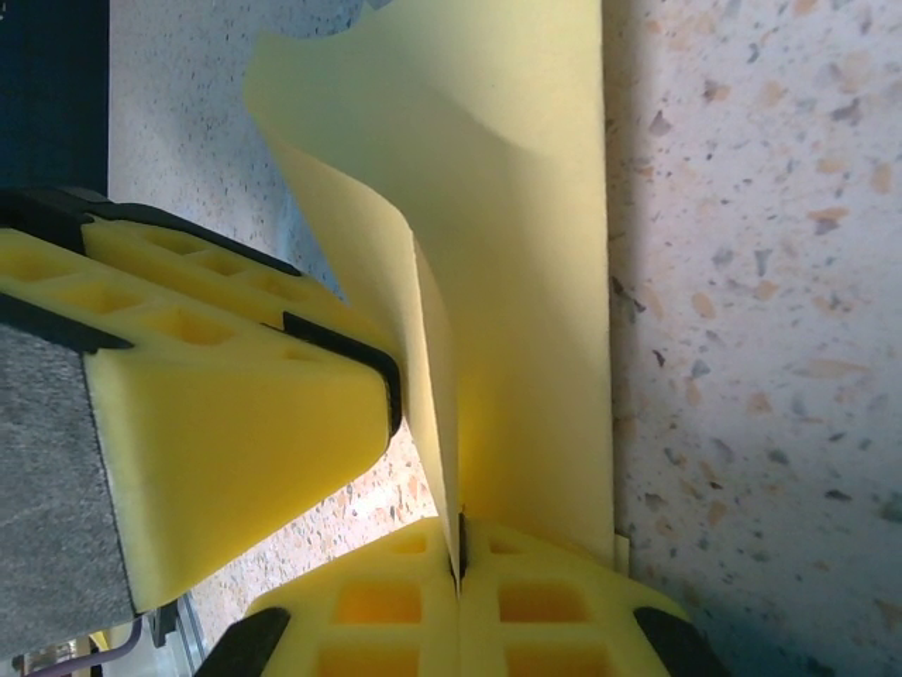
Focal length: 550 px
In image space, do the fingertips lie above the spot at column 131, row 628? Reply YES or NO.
YES
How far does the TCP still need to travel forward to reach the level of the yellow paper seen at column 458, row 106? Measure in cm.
3.3 cm
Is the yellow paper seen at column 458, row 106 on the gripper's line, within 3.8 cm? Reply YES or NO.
NO
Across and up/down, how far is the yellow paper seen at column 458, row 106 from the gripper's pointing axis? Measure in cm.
0.1 cm left, 6.7 cm up
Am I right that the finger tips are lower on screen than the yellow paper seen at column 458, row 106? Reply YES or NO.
YES
